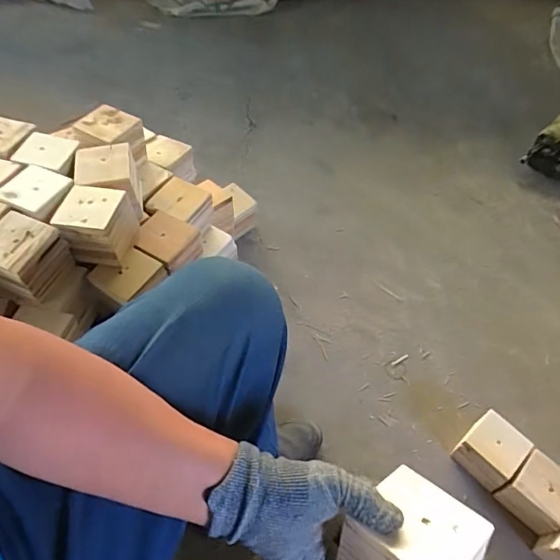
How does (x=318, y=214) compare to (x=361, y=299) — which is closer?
(x=361, y=299)

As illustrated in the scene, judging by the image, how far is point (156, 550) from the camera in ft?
1.273

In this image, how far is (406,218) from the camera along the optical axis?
51.52 inches

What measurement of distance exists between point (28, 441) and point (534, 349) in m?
1.045

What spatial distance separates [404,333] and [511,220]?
0.572m

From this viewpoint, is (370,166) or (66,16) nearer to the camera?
(370,166)

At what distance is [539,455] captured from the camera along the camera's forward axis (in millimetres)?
803

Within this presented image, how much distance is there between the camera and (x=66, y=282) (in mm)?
745

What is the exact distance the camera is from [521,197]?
4.551 ft

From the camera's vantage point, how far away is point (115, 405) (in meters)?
0.365

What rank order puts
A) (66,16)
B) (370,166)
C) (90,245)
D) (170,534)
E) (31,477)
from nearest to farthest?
1. (31,477)
2. (170,534)
3. (90,245)
4. (370,166)
5. (66,16)

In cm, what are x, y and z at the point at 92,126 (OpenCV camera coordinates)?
(-34.7, -28.5, 83.4)

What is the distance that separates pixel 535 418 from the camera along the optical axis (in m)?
0.925

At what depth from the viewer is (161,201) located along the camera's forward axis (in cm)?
86.2

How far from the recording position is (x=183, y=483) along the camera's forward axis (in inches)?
14.55

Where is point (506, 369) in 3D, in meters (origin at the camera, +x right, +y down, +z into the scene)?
(0.502, 0.199, 0.999)

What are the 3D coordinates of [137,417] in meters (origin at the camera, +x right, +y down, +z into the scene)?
(-0.117, 0.112, 0.369)

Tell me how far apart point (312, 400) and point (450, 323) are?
0.393 metres

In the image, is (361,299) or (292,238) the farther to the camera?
(292,238)

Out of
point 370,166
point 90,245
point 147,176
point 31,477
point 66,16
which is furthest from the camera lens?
point 66,16

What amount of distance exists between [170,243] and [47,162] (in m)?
0.243

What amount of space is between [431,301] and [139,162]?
0.744 m

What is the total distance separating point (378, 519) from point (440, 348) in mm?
706
